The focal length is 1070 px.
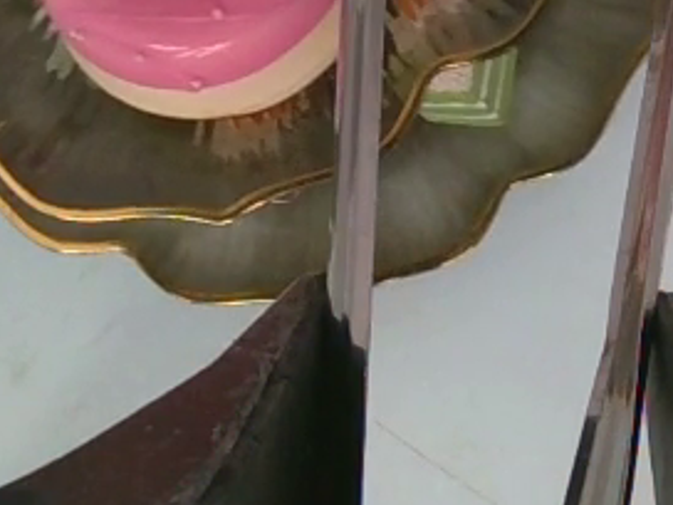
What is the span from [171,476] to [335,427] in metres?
0.048

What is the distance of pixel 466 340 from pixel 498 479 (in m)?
0.047

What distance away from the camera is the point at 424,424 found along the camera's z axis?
0.355 metres

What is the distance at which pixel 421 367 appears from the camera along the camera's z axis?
0.355 m

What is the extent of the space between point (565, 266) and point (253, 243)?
101mm

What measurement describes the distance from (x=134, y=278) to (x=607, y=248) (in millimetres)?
158

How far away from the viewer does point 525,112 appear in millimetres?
318

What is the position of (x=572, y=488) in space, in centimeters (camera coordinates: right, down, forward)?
(7.5, 7.4, 33.1)

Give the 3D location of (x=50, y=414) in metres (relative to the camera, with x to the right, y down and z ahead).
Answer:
(-0.092, 0.053, 0.377)

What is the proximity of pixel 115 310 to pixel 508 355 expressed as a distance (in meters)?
0.132

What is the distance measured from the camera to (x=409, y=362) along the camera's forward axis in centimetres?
35.6

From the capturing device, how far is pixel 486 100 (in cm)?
31.2

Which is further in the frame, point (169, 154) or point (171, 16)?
point (169, 154)

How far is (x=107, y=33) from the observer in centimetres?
21.3

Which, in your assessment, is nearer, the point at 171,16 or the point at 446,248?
the point at 171,16

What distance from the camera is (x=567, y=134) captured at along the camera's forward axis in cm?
31.2

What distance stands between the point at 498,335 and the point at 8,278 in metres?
0.165

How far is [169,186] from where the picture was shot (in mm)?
321

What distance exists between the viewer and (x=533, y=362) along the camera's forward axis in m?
0.349

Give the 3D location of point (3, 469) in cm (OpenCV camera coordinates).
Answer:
(-10.7, 7.1, 38.0)
